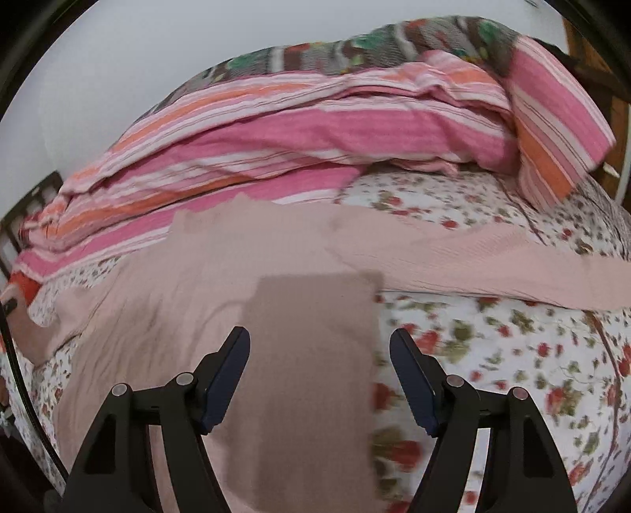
Quick one: depth of the spot at (x=218, y=148)? A rough figure will do. Spell it out.
Thirty-three centimetres.
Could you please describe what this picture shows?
A long-sleeved pink garment is spread out on a bed with floral bedding and a bunched-up striped cover behind it, with two black gripper fingers in the foreground.
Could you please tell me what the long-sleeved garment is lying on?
The floral bedding
Which of the sweater at (x=165, y=315) or the spot at (x=356, y=427) is the shorter distance from the camera?
The spot at (x=356, y=427).
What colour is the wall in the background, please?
The wall is a pale whitish grey.
